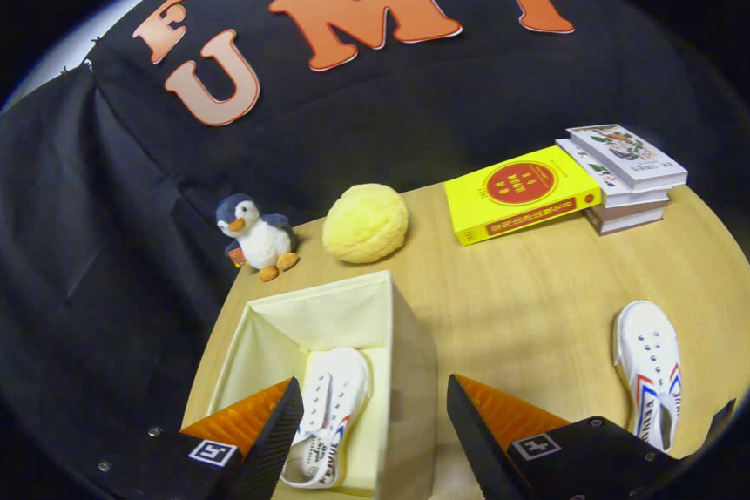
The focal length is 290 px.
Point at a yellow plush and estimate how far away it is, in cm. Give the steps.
Pixel: (367, 217)
Endpoints: (324, 223), (408, 223)
Size in the image = 408 - 324 = 84 px
Physical size ≈ 14.4 cm
Depth = focal length · physical size / size in the image = 290 · 14.4 / 84 = 49.7 cm
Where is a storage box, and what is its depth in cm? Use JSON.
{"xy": [351, 313], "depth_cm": 30.5}
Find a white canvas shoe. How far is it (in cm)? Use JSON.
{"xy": [336, 393], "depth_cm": 31.3}
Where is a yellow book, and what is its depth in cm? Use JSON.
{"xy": [537, 186], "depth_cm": 40.5}
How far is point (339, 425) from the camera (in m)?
0.280
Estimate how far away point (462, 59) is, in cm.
44.4
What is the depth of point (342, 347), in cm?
37.5
